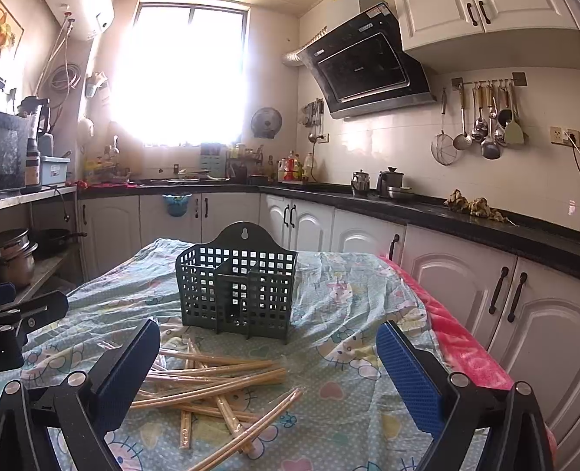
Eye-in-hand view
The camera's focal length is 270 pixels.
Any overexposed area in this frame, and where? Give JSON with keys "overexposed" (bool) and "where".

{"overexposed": true, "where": "the window at the back"}

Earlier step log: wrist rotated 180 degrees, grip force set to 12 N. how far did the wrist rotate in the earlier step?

The wrist rotated 180 degrees.

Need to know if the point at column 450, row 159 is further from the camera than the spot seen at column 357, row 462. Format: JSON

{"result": true}

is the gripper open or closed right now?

Open, jaws wide apart.

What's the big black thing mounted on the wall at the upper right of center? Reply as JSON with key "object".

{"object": "range hood"}

